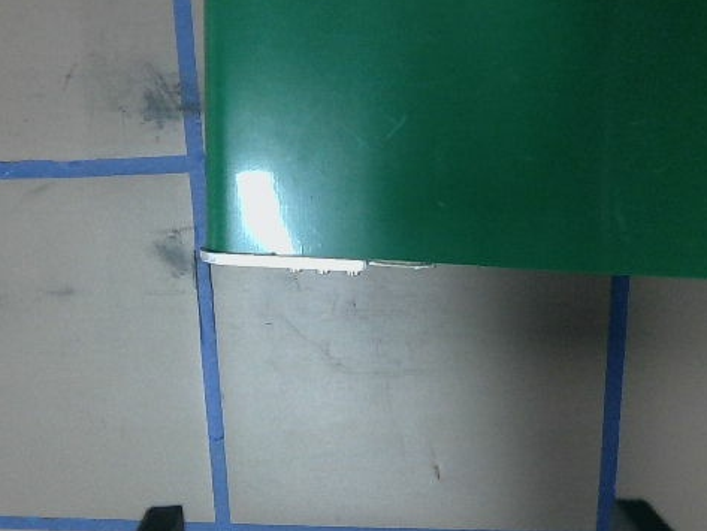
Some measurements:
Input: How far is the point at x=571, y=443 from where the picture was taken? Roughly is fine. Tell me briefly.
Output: Roughly 42 cm from the viewpoint.
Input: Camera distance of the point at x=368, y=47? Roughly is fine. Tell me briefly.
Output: Its depth is about 32 cm.
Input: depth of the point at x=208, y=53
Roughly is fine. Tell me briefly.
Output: The camera is 32 cm from the point at x=208, y=53.
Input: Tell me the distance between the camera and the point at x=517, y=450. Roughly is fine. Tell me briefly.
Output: 42 cm or so.
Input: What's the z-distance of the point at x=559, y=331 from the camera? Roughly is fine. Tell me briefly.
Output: It's 41 cm away.
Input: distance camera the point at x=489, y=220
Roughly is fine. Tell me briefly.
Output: It's 33 cm away.
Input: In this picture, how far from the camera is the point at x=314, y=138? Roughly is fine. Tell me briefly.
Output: Depth: 33 cm.
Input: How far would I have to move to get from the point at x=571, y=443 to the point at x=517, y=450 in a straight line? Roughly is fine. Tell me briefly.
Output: Just about 3 cm.
